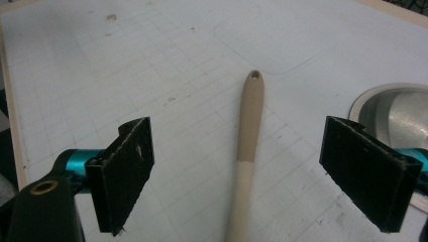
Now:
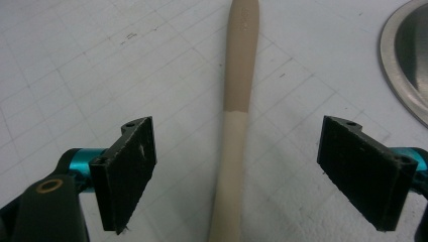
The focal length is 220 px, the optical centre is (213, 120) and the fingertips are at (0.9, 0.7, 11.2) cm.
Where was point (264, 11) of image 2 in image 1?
[268, 88]
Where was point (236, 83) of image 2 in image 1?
[246, 141]
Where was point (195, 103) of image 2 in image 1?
[216, 153]
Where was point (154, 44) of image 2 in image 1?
[188, 107]
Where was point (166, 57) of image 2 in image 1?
[196, 117]
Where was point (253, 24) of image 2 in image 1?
[260, 99]
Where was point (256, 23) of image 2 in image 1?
[262, 98]
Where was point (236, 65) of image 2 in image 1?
[247, 127]
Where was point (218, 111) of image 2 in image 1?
[233, 160]
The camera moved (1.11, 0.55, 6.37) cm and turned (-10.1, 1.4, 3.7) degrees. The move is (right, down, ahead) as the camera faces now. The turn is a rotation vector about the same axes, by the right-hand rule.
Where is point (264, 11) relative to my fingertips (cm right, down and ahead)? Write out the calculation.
Same point in image 1: (268, 88)
Lens distortion: small
Without the rotation = (268, 88) rotated by (10.1, -1.4, -3.7) degrees = (261, 44)
Disparity in y = 44 - 11 = 33 px
Pixels from centre = 44 - 120 = -76 px
Depth = (focal length × move down - pixels from centre × move ahead) / disparity = (220 × 0.55 - (-76) × 6.37) / 33 = (121 - (-484.12)) / 33 = 605.12 / 33 = 18.3 cm
Right of the camera = (x - centre x) × depth / focal length = (264 - 213) × 18.3 / 220 = 4.2 cm
Down from the camera = (y - centre y) × depth / focal length = (11 - 120) × 18.3 / 220 = -9.1 cm
From the fingertips = (right, down, depth) - fingertips = (4.2, -9.1, 18.3) - (0.9, 0.7, 11.2) = (3.3, -9.8, 7.1) cm
Would the fingertips close on that exact spot? no
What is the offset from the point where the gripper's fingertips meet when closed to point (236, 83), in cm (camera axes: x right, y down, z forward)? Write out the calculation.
Same point in image 1: (246, 141)
Lens distortion: small
Without the rotation = (246, 141) rotated by (10.1, -1.4, -3.7) degrees = (241, 100)
Disparity in y = 100 - 83 = 17 px
Pixels from centre = 100 - 120 = -20 px
Depth = (focal length × move down - pixels from centre × move ahead) / disparity = (220 × 0.55 - (-20) × 6.37) / 17 = (121 - (-127.4)) / 17 = 248.4 / 17 = 14.6 cm
Right of the camera = (x - centre x) × depth / focal length = (236 - 213) × 14.6 / 220 = 1.5 cm
Down from the camera = (y - centre y) × depth / focal length = (83 - 120) × 14.6 / 220 = -2.5 cm
From the fingertips = (right, down, depth) - fingertips = (1.5, -2.5, 14.6) - (0.9, 0.7, 11.2) = (0.6, -3.2, 3.4) cm
Would the fingertips close on that exact spot? no
